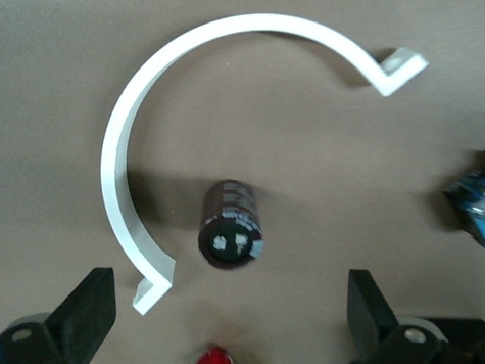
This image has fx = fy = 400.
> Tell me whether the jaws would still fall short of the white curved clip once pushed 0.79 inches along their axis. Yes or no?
yes
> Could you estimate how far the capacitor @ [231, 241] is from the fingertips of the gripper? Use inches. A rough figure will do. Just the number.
1
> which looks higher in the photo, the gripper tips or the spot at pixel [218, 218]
the spot at pixel [218, 218]
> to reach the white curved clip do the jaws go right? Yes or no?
yes
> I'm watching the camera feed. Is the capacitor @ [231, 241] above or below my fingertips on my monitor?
above
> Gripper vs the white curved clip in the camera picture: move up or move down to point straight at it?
up
